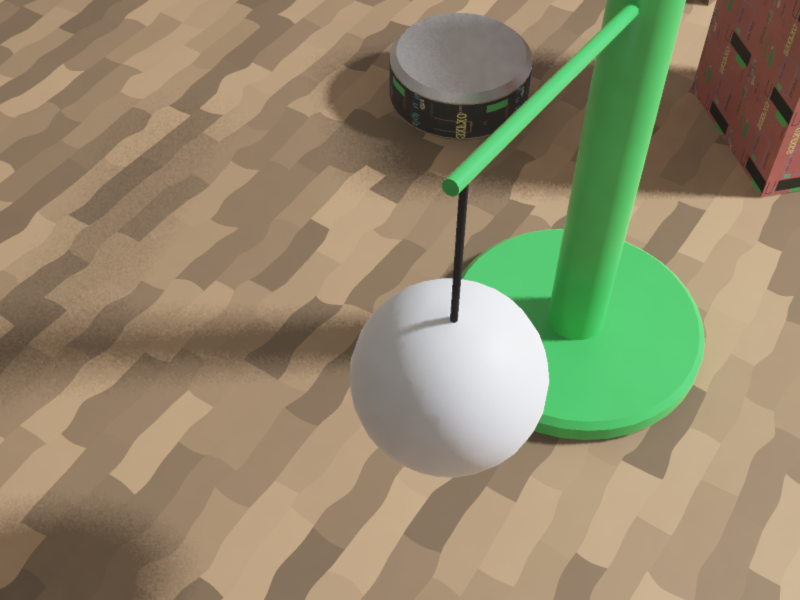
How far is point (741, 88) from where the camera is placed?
23.07 inches

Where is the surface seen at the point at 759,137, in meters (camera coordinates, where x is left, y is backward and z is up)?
(-0.200, -0.576, 0.090)

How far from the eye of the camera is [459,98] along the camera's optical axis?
0.589 m

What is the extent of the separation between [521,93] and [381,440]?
0.328m

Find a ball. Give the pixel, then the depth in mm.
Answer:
(449, 378), 316 mm

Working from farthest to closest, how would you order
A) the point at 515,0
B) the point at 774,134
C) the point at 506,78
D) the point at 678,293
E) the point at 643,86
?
the point at 515,0
the point at 506,78
the point at 774,134
the point at 678,293
the point at 643,86

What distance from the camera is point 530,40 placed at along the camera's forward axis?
677 millimetres

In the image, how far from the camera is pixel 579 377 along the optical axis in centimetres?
48.9

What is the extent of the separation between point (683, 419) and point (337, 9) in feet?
1.215

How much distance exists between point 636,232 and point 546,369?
9.89 inches

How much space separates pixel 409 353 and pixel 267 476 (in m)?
0.175

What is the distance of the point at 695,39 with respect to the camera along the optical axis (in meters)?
0.679

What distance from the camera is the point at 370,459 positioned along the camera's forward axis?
1.563ft

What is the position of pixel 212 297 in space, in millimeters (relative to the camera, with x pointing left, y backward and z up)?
(97, -537, 1)

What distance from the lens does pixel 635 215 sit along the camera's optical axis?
0.577 meters

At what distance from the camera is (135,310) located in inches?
20.92

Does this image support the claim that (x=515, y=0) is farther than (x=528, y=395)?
Yes

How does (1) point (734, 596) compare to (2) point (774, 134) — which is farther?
(2) point (774, 134)
